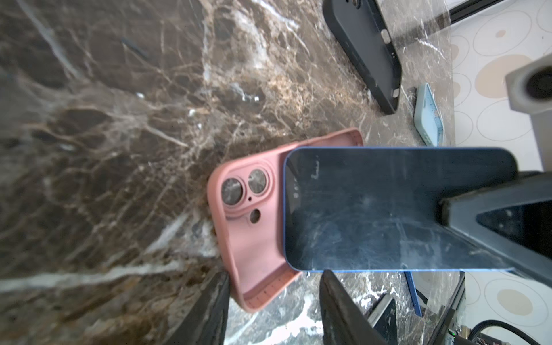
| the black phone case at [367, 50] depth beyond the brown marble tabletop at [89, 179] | 5.4 inches |
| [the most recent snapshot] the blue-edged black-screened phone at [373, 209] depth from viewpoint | 4.6 inches |
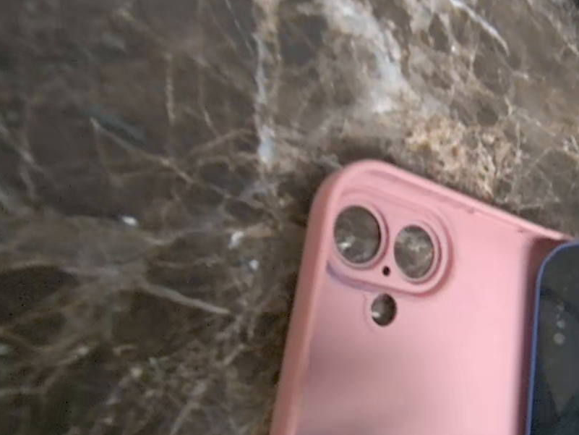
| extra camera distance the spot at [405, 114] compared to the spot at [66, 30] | 0.9 inches |
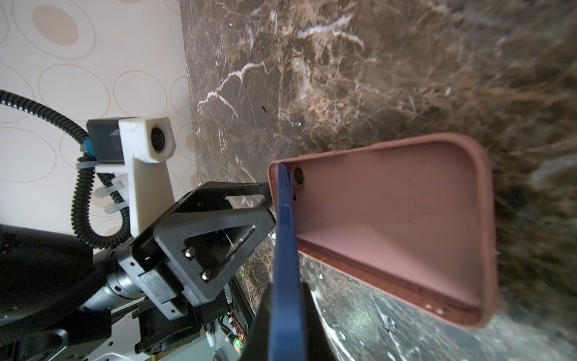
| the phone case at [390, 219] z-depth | 4.2 inches |
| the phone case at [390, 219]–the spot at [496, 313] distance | 1.9 inches |
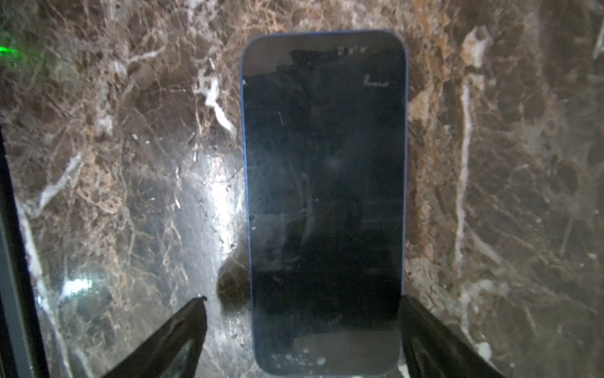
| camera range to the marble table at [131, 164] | 4.1 inches |
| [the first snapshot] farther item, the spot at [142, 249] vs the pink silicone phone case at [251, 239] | the pink silicone phone case at [251, 239] |
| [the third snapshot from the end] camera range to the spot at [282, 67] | 4.9 inches |
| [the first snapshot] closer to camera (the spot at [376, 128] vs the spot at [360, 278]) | the spot at [360, 278] |
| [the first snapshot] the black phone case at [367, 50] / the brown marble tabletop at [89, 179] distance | 9.7 inches |
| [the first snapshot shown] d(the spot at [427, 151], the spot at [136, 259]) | 6.4 inches |
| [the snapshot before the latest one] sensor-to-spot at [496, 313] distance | 3.1 inches |
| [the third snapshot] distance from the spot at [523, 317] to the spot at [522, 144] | 2.3 inches |
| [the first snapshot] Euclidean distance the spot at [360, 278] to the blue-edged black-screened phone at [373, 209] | 4.1 inches |
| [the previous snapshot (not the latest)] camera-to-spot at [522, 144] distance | 2.6 inches |
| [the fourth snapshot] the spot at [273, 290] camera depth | 4.2 inches |
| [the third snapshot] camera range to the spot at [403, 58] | 3.6 inches |
